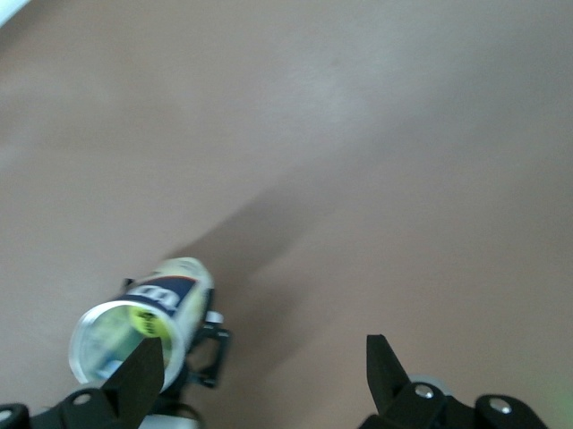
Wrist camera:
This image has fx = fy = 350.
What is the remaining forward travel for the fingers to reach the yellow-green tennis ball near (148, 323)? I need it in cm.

14.2cm

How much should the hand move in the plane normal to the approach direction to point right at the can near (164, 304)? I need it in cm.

Left 8.9cm; down 2.6cm

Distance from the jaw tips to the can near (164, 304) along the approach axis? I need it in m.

0.116m

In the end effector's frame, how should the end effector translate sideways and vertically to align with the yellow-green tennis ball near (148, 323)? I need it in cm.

Left 11.4cm; down 5.4cm

